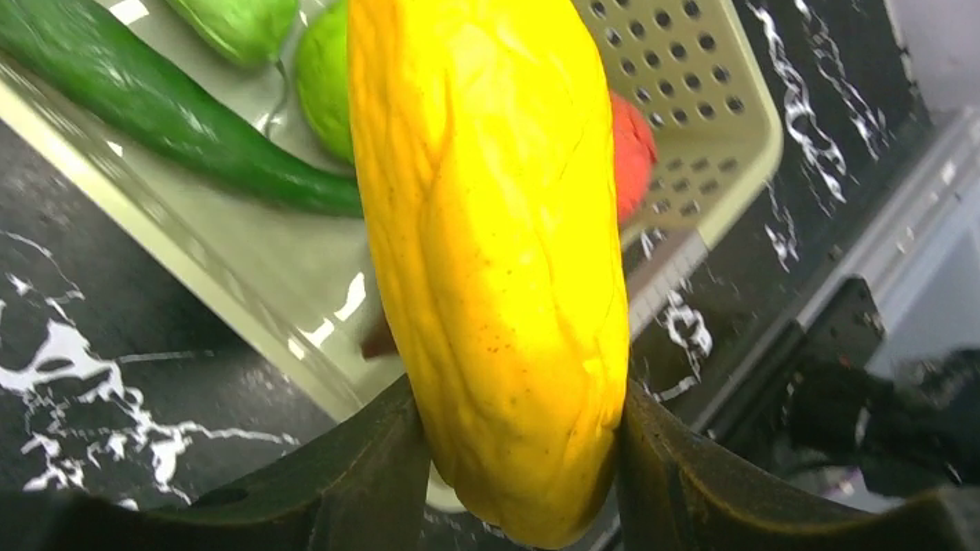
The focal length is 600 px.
Q1. Putting the cucumber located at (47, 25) and the green round fruit located at (323, 94) in a lunchbox without changing their sideways order in the image, on which side does the green round fruit located at (323, 94) end up: left or right?
A. right
B. left
A1. A

Q2. Would pulling the green round fruit located at (323, 94) toward the cucumber mean dragging it to the left in the image?
A. yes
B. no
A2. A

